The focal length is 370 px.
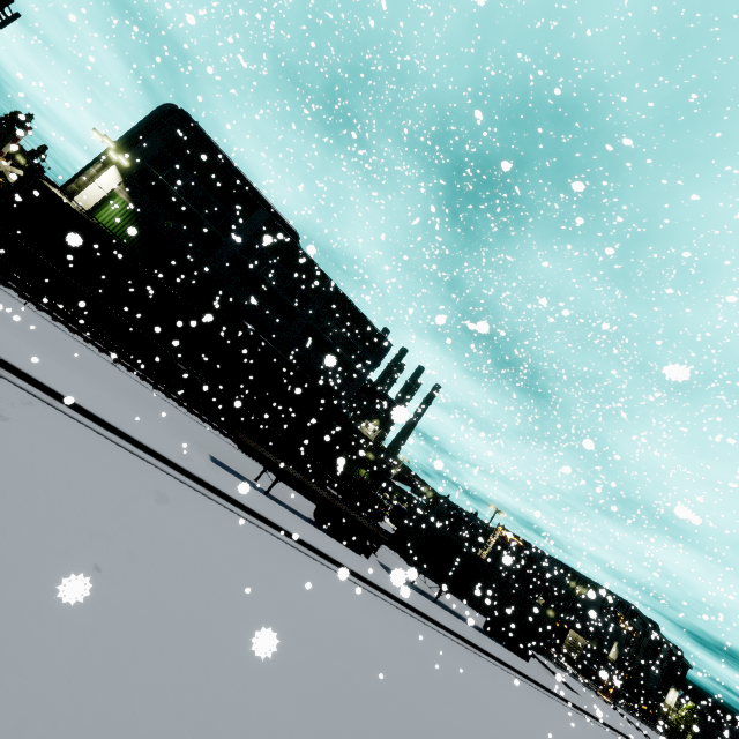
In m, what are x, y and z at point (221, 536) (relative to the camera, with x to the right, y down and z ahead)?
(-3.70, 4.16, 9.20)

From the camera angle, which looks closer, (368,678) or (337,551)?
(368,678)

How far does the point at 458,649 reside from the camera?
52.5 feet

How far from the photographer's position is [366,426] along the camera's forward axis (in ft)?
181

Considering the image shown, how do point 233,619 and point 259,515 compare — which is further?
point 259,515

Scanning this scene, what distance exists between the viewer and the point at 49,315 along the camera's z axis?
17.9 m

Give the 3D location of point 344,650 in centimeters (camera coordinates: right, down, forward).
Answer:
(-56, 630, 827)

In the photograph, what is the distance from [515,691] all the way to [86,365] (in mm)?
23470

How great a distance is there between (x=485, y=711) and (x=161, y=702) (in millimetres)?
11378

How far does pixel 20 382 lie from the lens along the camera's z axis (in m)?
8.86

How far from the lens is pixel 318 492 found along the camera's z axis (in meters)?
17.8

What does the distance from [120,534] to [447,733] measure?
813 centimetres

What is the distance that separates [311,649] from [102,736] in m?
4.72

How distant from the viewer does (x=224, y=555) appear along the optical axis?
834cm

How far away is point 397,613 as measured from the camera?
14273 mm

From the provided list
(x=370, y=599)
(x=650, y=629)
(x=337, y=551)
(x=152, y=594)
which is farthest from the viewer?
(x=650, y=629)

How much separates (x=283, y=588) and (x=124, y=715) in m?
5.71

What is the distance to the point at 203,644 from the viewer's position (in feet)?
17.4

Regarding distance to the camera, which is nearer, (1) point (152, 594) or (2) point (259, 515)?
(1) point (152, 594)

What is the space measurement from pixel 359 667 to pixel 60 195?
85.9 ft

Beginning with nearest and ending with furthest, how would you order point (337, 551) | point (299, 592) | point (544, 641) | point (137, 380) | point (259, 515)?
point (299, 592) → point (259, 515) → point (337, 551) → point (137, 380) → point (544, 641)

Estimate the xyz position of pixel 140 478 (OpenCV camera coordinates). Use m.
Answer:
(-5.54, 2.64, 8.93)

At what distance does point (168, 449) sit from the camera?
11.6 m
